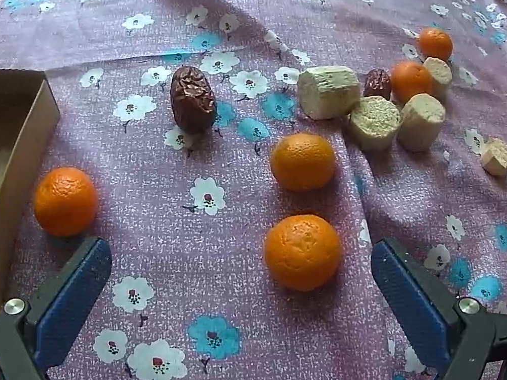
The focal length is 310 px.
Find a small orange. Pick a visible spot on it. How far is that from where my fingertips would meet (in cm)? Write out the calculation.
Where the fingertips would meet: at (241, 229), depth ≈ 13.1 cm
Small orange: at (302, 160), depth ≈ 14.7 cm
Forward = object depth − fingertip depth = 14.7 − 13.1 = 1.6 cm
Right of the fingertips ≈ 3.0 cm
Down from the fingertips ≈ -2.9 cm
Straight-line distance = √(forward² + right² + down²) = √(1.6² + 3.0² + (-2.9)²) = 4.5 cm
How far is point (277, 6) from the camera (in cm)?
25.8
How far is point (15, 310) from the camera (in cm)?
5.8
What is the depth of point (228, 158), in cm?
17.6
